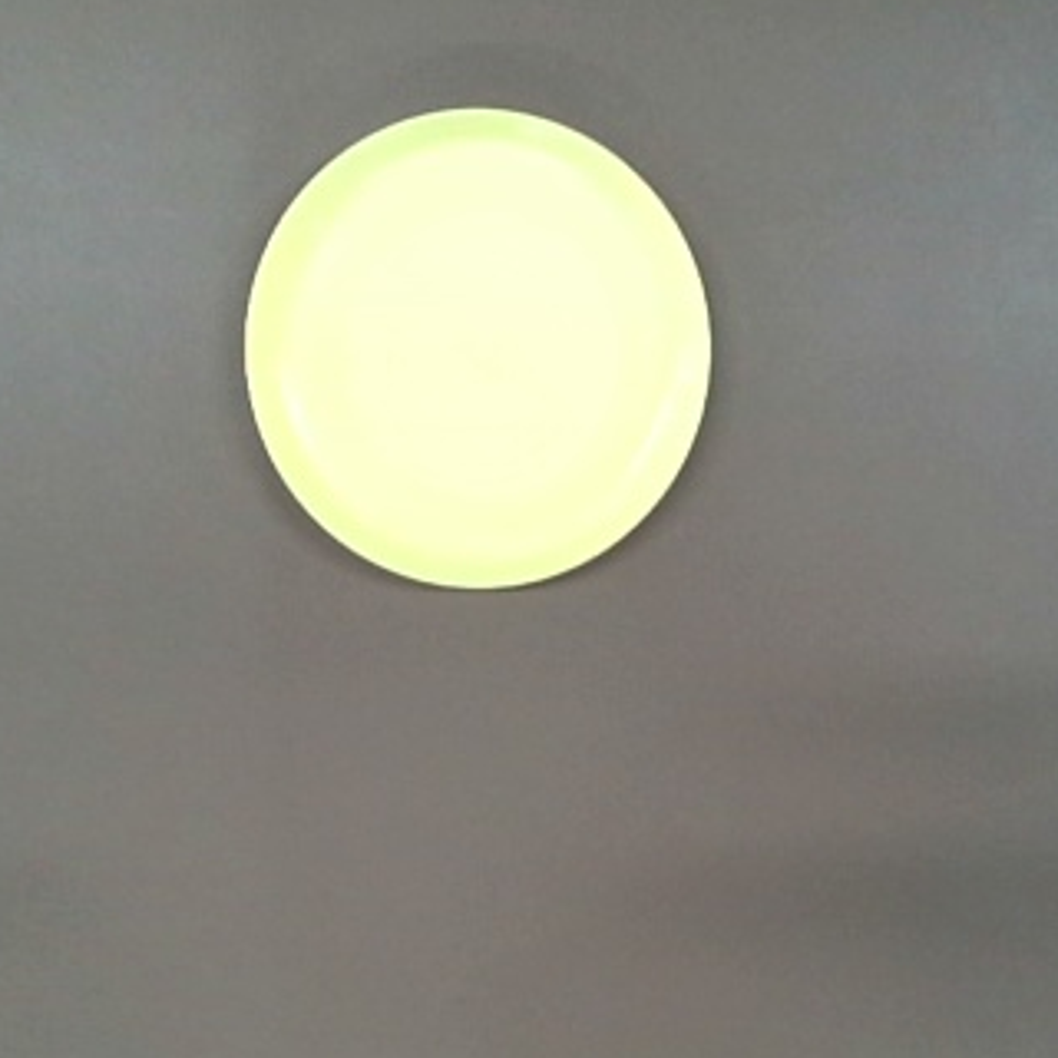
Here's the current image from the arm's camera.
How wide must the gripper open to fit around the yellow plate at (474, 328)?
18.3 centimetres.

